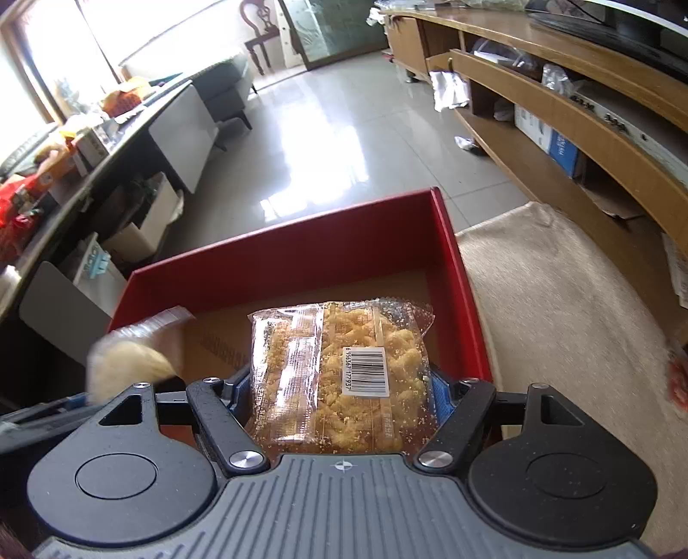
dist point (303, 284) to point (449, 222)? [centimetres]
Looks like 12.8 centimetres.
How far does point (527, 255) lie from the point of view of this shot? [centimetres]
It's about 21.6 centimetres away.
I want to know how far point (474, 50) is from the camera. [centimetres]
Point (474, 50) sits about 49.1 centimetres away.
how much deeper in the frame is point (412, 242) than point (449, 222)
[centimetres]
Approximately 4.7 centimetres.
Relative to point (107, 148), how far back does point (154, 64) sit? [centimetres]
Around 171.3 centimetres, I think.
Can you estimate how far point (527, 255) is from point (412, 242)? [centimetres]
About 9.3 centimetres, straight-line.
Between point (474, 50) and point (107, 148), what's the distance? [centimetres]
Roughly 87.1 centimetres in a straight line.
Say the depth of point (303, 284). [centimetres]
25.5 centimetres, roughly.
